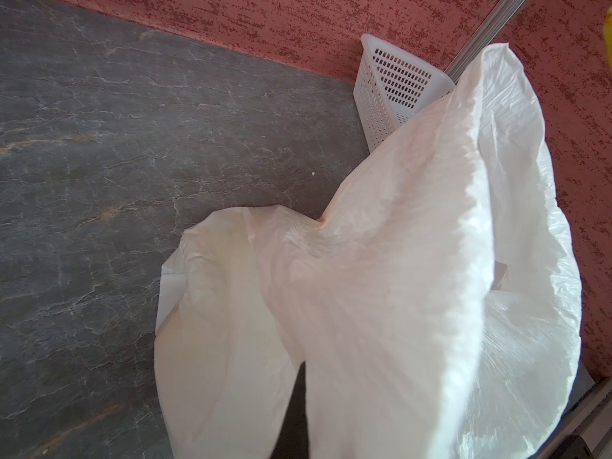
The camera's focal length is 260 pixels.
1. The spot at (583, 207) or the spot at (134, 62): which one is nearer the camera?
spot at (134, 62)
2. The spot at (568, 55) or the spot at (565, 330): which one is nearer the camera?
spot at (565, 330)
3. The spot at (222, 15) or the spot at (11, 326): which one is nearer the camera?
spot at (11, 326)
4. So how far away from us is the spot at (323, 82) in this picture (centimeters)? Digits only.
58.0
